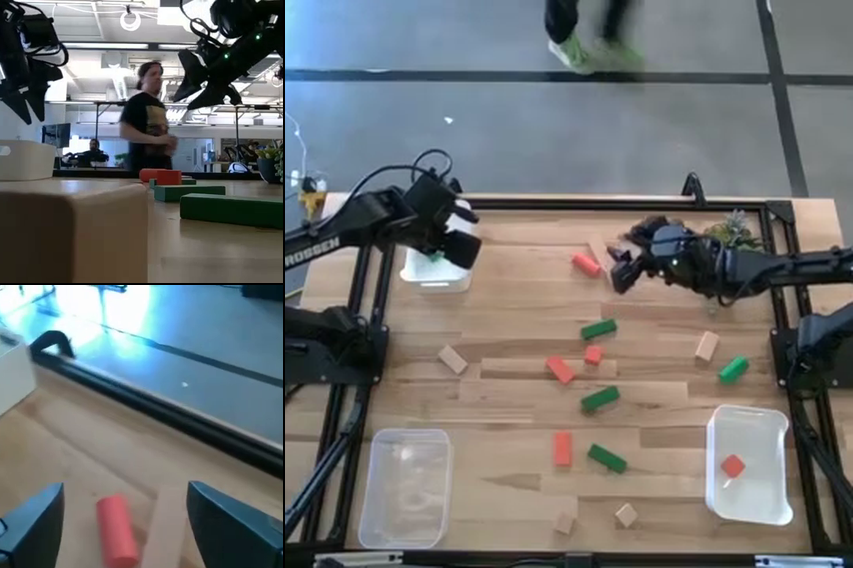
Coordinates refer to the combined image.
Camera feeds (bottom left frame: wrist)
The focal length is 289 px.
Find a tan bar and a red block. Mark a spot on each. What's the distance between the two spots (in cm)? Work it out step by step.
Tan bar: at (162, 541), depth ~ 27.3 cm
Red block: at (115, 532), depth ~ 25.6 cm
Gap across the image ~ 4.7 cm
Depth gap = 27.3 - 25.6 = 1.7 cm
Distance = sqrt(gap across the image**2 + depth gap**2) = sqrt(4.7**2 + 1.7**2) = 5.0 cm
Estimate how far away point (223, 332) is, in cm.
207.4
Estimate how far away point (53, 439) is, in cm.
38.7
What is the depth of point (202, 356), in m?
1.925
